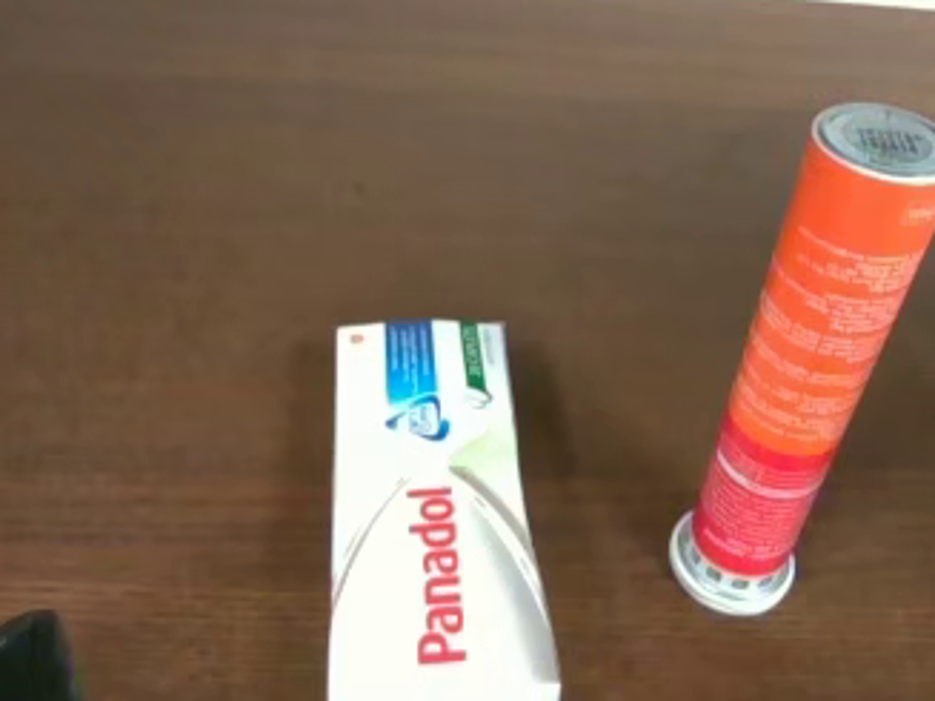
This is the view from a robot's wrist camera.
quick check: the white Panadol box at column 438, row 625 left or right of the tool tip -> left
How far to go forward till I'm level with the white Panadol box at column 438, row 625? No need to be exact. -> roughly 3 inches
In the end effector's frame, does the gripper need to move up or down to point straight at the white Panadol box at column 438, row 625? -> down
